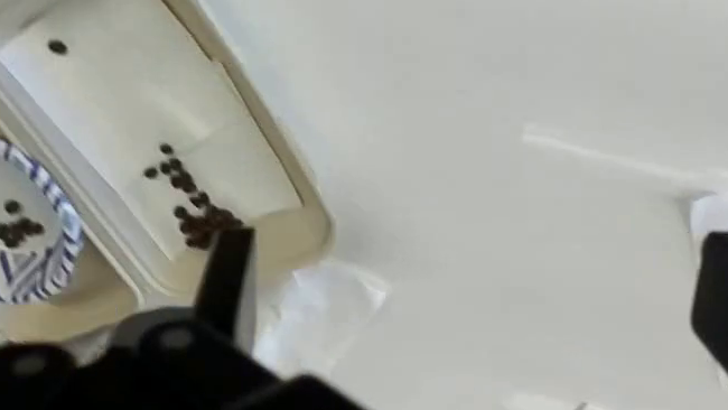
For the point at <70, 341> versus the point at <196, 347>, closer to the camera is the point at <196, 347>.
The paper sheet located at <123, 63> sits 51.0 cm from the camera.
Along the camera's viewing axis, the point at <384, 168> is 54.6 cm out.
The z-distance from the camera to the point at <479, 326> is 60.9 cm.
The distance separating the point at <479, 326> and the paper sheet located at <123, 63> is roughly 31.2 cm.
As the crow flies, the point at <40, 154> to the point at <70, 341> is 16.3 cm.
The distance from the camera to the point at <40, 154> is 51.5 cm.
